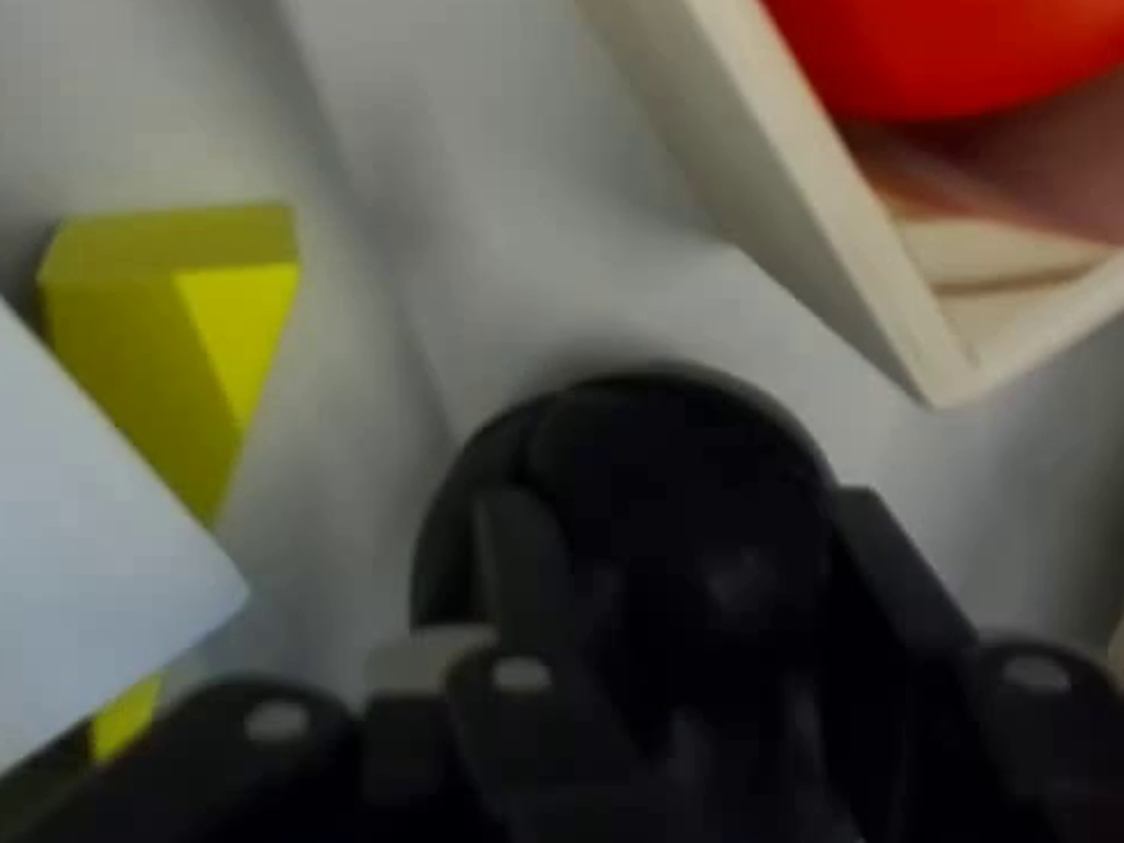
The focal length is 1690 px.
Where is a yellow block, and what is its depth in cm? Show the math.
Location: (164, 285)
Edges: (42, 294), (268, 372)
Apparent size = √((268 - 42)² + (372 - 294)²) = 239 px
Physical size ≈ 2.3 cm
Depth = focal length · physical size / apparent size = 1690 · 2.3 / 239 = 16.3 cm
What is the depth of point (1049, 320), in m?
0.14
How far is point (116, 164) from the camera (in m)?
0.18
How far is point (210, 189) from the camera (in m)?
0.19
